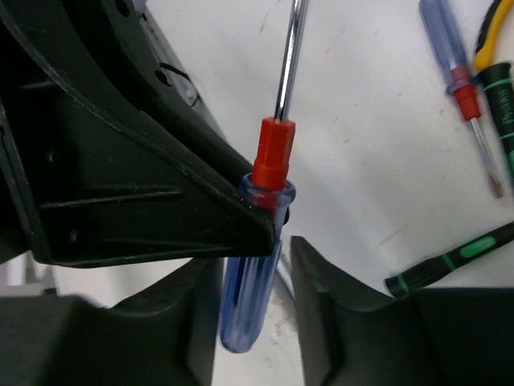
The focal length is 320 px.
how far from the screwdriver at (x=443, y=32) are the gripper tips right now
Roughly is fine.
The fingertips are 21 cm from the screwdriver at (x=443, y=32).
